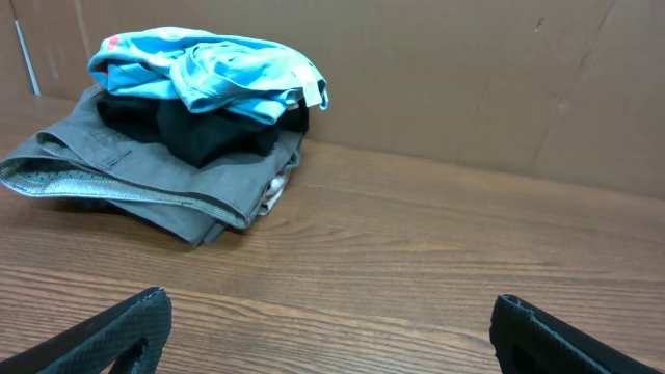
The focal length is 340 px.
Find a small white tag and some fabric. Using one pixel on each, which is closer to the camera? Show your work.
Small white tag: at (303, 73), depth ≈ 38.3 cm
Fabric: at (204, 135), depth ≈ 32.3 cm
Comparison: 32.3 < 38.3
Closer to the camera: fabric
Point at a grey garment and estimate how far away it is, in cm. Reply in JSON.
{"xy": [79, 160], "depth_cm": 30.5}
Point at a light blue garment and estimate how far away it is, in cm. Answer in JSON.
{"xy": [243, 74], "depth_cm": 33.6}
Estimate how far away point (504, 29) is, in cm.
52.0
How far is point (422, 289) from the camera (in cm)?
34.1
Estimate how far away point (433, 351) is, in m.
0.282
